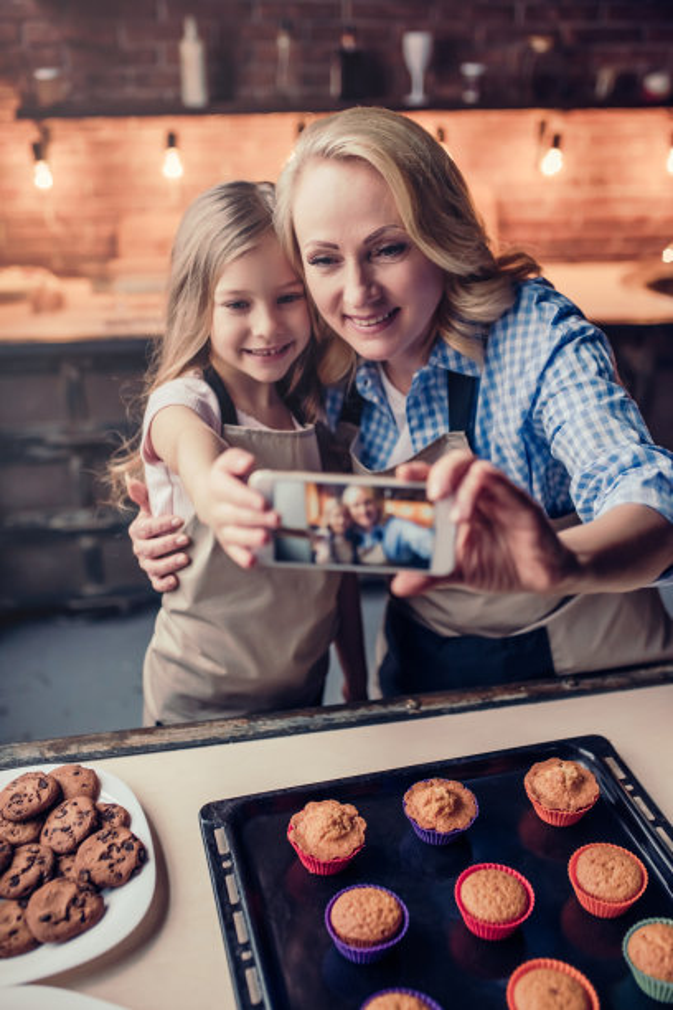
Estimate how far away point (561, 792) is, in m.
0.910
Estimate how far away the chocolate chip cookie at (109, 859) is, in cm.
83.7
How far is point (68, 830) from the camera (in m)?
0.871
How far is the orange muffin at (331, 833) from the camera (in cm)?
84.9
